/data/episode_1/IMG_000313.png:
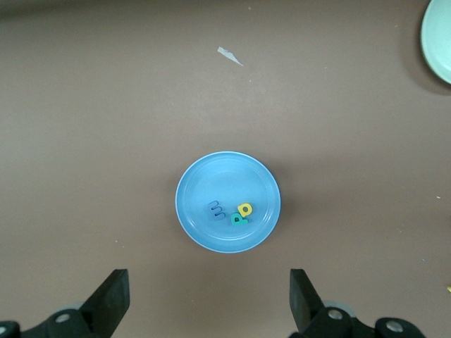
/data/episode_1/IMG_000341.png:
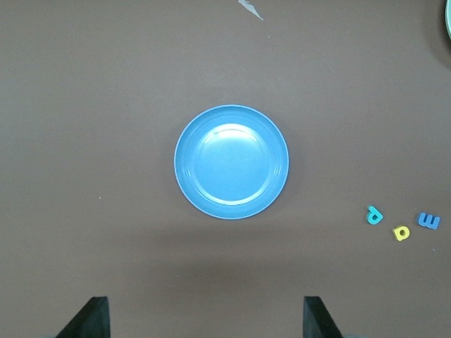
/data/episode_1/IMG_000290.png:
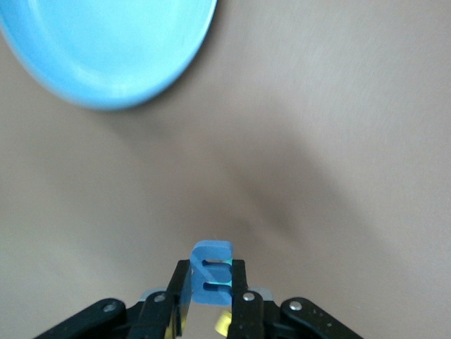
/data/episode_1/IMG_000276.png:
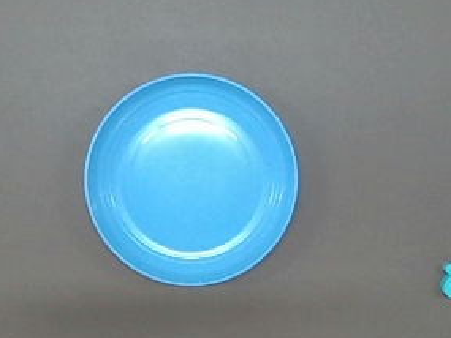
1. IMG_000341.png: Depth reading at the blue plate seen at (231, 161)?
Close to 22.9 inches.
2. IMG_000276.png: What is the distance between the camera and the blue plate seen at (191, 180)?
Its depth is about 23.0 inches.
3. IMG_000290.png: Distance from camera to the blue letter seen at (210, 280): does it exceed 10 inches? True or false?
False
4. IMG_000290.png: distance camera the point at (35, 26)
It's roughly 9.3 inches from the lens.
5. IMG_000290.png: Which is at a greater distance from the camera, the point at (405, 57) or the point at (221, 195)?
I think the point at (221, 195).
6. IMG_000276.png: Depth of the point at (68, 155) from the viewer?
Close to 23.0 inches.
